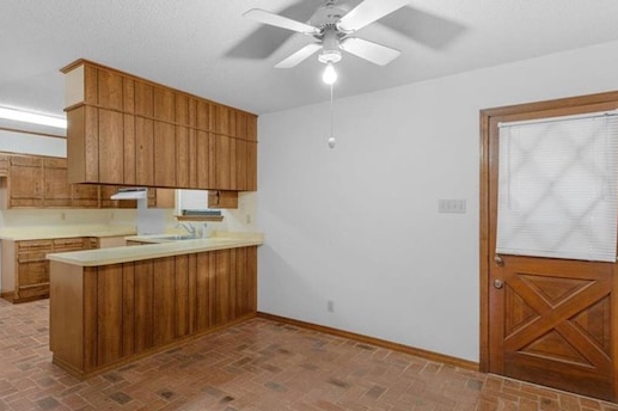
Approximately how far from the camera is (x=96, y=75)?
2828 mm

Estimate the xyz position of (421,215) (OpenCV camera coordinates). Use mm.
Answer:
(1032, 95, 3471)

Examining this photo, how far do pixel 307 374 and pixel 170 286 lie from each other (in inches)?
62.2

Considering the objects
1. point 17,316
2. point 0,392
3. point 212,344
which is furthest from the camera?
point 17,316

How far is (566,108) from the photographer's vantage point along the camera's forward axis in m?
2.90

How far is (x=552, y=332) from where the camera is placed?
297 cm

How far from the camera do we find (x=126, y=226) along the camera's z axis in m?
6.69

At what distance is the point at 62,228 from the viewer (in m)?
5.91

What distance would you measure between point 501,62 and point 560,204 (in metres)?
1.21

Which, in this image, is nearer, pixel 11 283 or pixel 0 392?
pixel 0 392

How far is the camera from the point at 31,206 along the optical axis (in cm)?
520

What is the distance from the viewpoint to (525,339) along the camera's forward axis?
3.05 m

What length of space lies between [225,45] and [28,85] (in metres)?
2.14

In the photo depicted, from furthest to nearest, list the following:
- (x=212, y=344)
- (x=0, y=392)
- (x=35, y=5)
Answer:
1. (x=212, y=344)
2. (x=0, y=392)
3. (x=35, y=5)

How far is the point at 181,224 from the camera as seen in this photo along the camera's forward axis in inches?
220

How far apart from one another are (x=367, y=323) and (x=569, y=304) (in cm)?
168

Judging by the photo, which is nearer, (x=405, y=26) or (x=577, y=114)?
(x=405, y=26)

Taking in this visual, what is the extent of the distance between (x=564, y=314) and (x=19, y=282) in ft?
20.9

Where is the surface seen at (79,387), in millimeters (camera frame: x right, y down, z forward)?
(-1755, 1393, 2653)

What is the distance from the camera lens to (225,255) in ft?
13.8

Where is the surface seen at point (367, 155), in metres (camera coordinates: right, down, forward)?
(0.59, -0.50, 3.77)

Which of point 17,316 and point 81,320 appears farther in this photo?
point 17,316

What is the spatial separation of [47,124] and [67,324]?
2.90 metres
